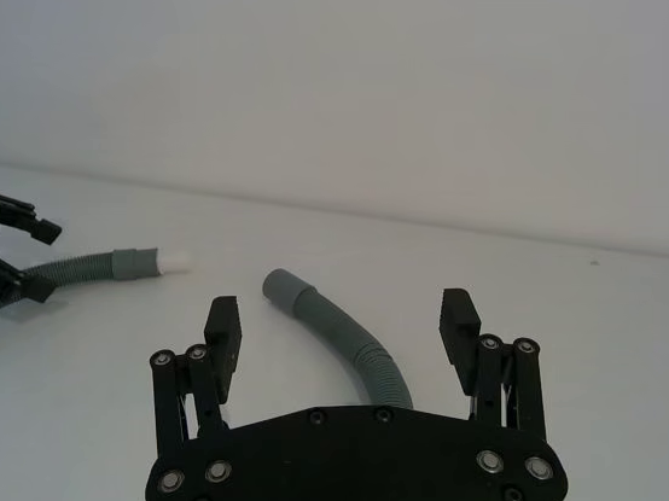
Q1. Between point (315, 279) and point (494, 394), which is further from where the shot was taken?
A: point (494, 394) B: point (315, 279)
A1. B

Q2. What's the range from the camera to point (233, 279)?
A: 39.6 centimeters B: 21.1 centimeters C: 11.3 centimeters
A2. A

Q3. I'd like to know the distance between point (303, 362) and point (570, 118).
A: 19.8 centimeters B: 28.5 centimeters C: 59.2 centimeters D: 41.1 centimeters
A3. B

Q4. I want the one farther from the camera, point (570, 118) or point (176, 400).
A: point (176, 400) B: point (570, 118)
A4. B

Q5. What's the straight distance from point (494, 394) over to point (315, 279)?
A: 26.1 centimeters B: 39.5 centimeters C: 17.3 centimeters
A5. A

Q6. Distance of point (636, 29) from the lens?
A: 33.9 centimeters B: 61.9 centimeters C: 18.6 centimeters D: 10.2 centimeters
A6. A

